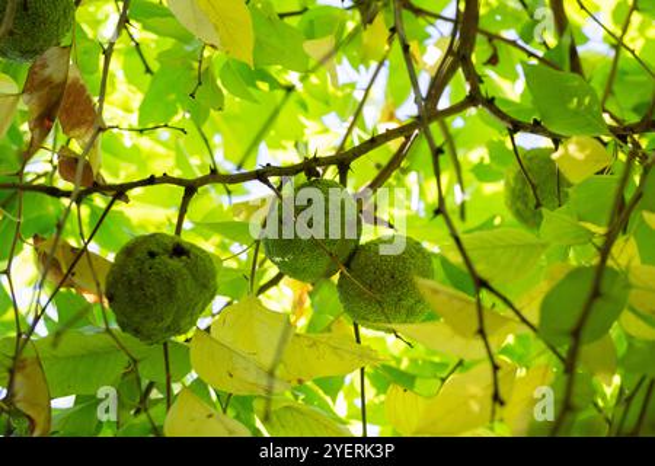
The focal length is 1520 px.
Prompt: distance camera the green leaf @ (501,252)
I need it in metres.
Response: 1.38 metres.

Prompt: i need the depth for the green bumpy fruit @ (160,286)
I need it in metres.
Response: 1.56 metres.

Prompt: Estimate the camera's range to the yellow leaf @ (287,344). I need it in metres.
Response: 1.56 metres.

